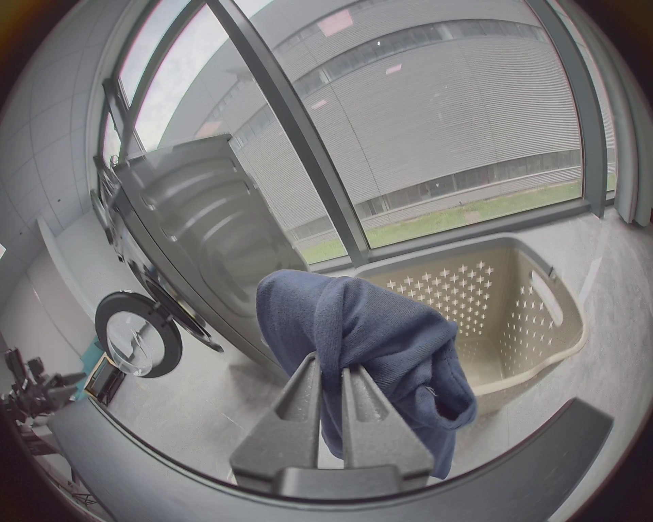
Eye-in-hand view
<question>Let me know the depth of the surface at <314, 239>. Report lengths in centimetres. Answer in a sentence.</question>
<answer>From where the picture was taken, the surface at <314, 239> is about 112.0 centimetres away.</answer>
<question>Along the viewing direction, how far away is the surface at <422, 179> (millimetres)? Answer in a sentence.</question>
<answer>From where the picture was taken, the surface at <422, 179> is about 728 millimetres away.</answer>
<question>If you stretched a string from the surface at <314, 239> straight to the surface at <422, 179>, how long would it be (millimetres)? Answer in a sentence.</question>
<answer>A straight line from the surface at <314, 239> to the surface at <422, 179> would be 707 millimetres long.</answer>
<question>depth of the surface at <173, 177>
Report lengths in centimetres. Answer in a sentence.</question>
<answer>The estimated depth of the surface at <173, 177> from the camera is 30.6 centimetres.</answer>
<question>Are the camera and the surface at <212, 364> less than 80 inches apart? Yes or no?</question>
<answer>yes</answer>
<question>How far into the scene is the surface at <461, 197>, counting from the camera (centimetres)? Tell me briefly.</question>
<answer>The surface at <461, 197> sits 71.3 centimetres from the camera.</answer>
